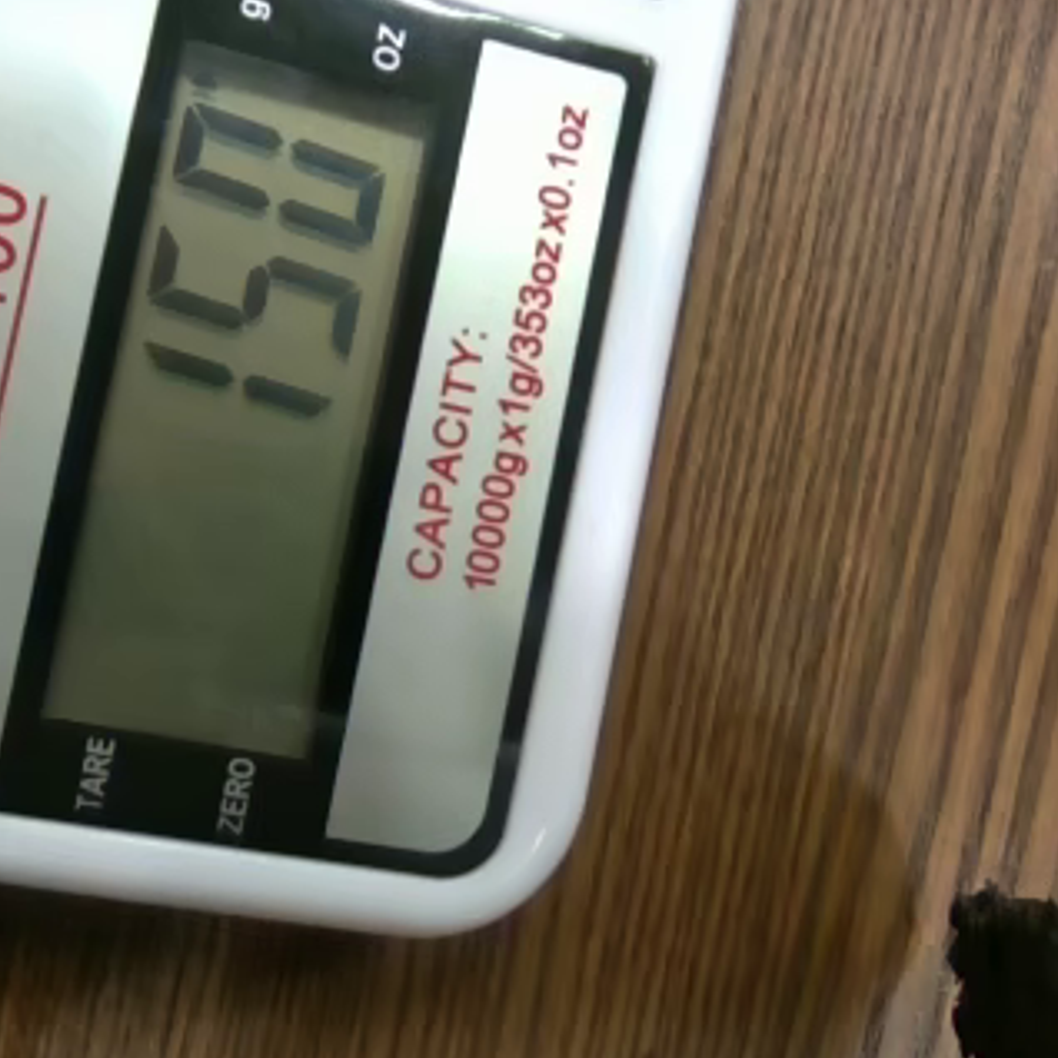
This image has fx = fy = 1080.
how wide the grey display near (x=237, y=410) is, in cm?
1.9 cm.

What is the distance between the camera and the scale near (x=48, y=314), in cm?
7.9 cm.

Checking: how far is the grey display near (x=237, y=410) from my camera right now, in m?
0.082 m.

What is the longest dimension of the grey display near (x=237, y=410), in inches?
2.0 in.

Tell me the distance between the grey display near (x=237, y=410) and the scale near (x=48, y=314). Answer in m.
0.015 m.

